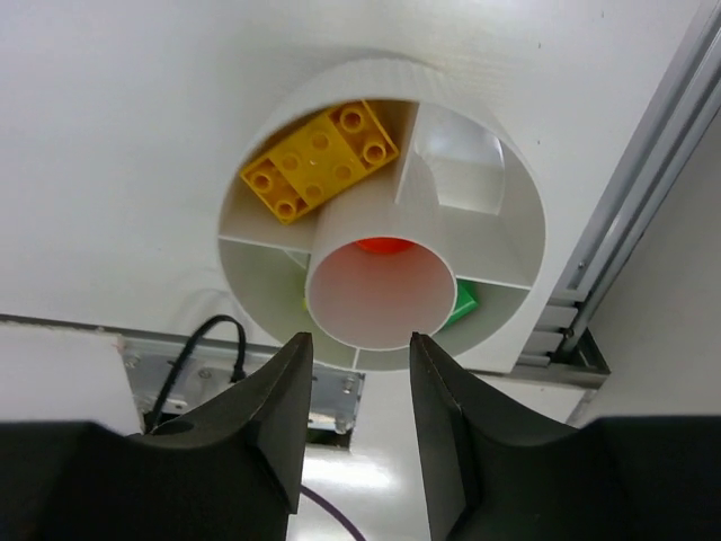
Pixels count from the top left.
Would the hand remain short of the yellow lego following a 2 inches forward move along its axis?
yes
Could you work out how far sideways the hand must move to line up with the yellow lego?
left: 0.5 inches
